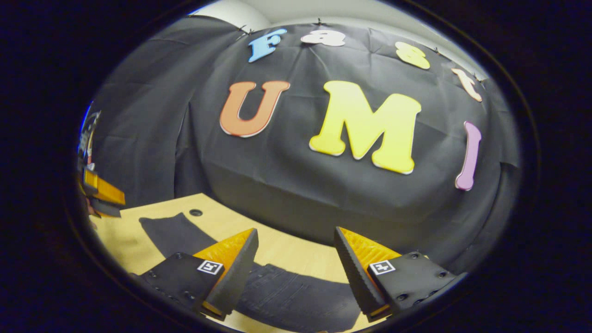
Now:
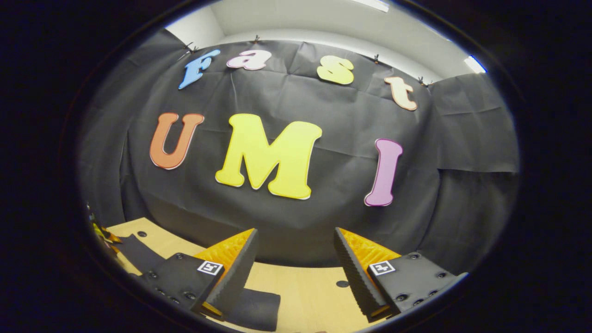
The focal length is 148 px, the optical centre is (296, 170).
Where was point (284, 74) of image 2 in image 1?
[367, 52]
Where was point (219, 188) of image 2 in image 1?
[312, 157]
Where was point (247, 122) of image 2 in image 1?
[345, 89]
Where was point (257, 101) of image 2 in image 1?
[351, 72]
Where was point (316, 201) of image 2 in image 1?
[416, 177]
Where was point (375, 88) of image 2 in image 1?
[448, 76]
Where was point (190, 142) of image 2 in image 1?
[275, 108]
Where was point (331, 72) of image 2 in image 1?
[409, 56]
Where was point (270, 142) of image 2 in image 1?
[373, 110]
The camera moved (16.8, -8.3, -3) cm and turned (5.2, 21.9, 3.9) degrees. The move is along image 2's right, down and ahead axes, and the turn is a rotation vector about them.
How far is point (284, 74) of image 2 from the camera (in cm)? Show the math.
Match in image 1: (367, 52)
Lens distortion: too large to triangulate
Depth ≈ 59.3 cm
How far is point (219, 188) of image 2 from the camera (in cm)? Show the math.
Match in image 1: (312, 157)
Lens distortion: too large to triangulate
Depth ≈ 52.2 cm
